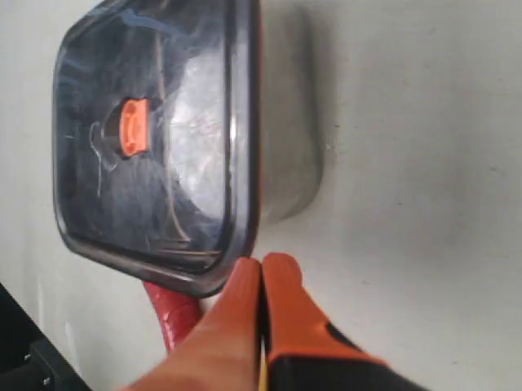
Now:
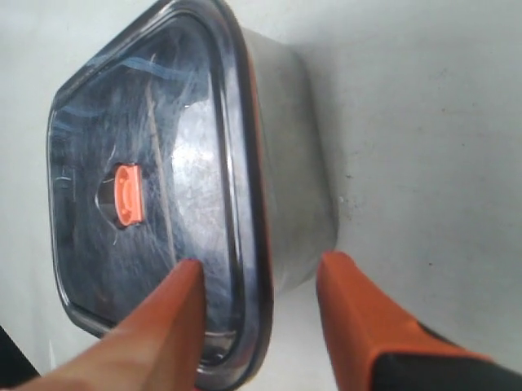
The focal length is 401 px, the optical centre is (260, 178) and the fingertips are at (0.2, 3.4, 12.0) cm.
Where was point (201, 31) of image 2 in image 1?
out of view
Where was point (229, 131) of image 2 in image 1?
[236, 66]
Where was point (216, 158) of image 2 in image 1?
[221, 91]
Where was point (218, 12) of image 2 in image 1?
out of view
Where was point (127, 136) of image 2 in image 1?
[137, 72]
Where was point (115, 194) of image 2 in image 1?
[120, 128]
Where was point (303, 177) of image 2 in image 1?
[295, 122]
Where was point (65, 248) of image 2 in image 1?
[67, 180]
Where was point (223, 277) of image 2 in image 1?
[220, 195]
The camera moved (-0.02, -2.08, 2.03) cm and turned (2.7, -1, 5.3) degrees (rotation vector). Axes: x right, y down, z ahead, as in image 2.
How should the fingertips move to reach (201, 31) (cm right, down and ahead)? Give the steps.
Same point in image 1: out of view, so can't triangulate
Depth: about 14.4 cm
Right of the camera = (x - centre x) * depth / focal length = (201 - 260) * 14.4 / 401 = -2.1 cm
Down from the camera = (y - centre y) * depth / focal length = (31 - 178) * 14.4 / 401 = -5.3 cm
Offset = (right, down, depth) - fingertips = (-2.1, -5.3, 14.4) - (0.2, 3.4, 12.0) = (-2.3, -8.7, 2.4) cm
Would the fingertips close on that exact spot? no
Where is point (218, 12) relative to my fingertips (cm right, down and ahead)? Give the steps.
Same point in image 1: out of view, so can't triangulate
Depth: about 14.2 cm
Right of the camera = (x - centre x) * depth / focal length = (218 - 260) * 14.2 / 401 = -1.5 cm
Down from the camera = (y - centre y) * depth / focal length = (12 - 178) * 14.2 / 401 = -5.9 cm
Offset = (right, down, depth) - fingertips = (-1.5, -5.9, 14.2) - (0.2, 3.4, 12.0) = (-1.7, -9.3, 2.2) cm
Would the fingertips close on that exact spot? no
